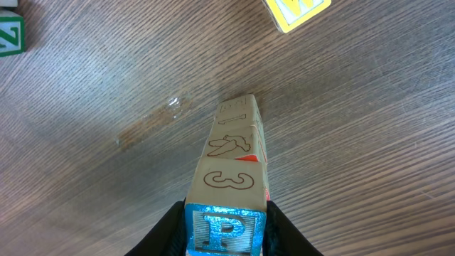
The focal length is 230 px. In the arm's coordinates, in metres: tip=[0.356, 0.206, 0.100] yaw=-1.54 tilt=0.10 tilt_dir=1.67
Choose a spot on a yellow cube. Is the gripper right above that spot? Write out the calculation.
Yellow cube: at (291, 11)
Going straight down, the gripper lands at: (224, 212)
Gap right in the image ≈ 0.030 m
Gap up in the image ≈ 0.076 m
Image right, in the arm's axes = (cos(yaw), sin(yaw)) = (cos(-1.54), sin(-1.54)) = (0.031, -1.000)
Image up, in the arm's axes = (-sin(yaw), cos(yaw)) = (1.000, 0.031)
Move = gap right · image right + gap up · image up = 0.030 · (0.031, -1.000) + 0.076 · (1.000, 0.031) = (0.077, -0.028) m
New position = tip + move = (0.356, 0.206) + (0.077, -0.028) = (0.433, 0.178) m
Distance to move = √(0.077² + (-0.028)²) = 0.082 m
Lined up (within 0.02 m)? 0.082 ≥ 0.02, so no
